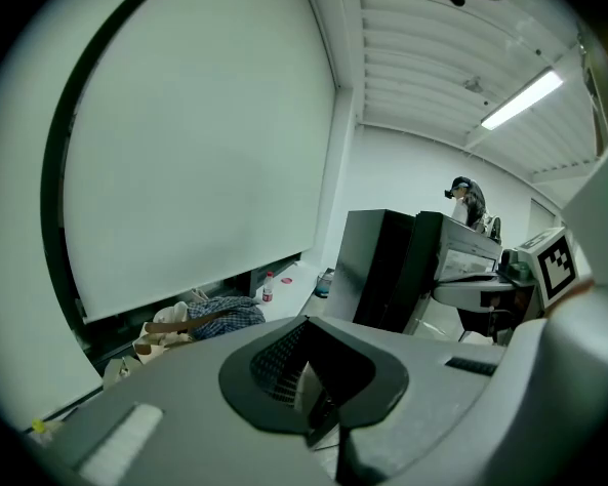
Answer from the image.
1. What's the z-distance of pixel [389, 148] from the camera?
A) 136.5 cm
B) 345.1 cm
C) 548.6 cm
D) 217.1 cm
D) 217.1 cm
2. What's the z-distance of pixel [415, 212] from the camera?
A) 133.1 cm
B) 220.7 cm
B) 220.7 cm
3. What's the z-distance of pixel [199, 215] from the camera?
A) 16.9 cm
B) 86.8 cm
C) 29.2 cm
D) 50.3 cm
D) 50.3 cm
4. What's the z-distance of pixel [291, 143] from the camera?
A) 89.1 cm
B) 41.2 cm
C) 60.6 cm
A) 89.1 cm
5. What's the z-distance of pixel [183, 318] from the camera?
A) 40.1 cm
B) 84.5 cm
A) 40.1 cm
